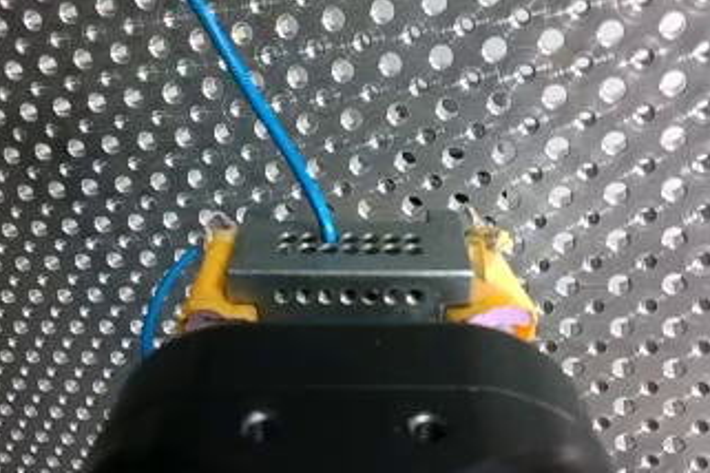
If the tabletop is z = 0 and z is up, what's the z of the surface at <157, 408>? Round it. 0.23 m
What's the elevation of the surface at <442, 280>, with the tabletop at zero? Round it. 0.18 m
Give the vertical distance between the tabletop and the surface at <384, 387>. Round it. 0.22 m
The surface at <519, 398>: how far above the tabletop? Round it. 0.22 m
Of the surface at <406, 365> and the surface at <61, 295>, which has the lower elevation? the surface at <61, 295>
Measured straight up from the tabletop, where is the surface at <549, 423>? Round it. 0.22 m
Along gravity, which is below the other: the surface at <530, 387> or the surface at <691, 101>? the surface at <691, 101>
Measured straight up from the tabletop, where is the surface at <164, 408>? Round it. 0.23 m
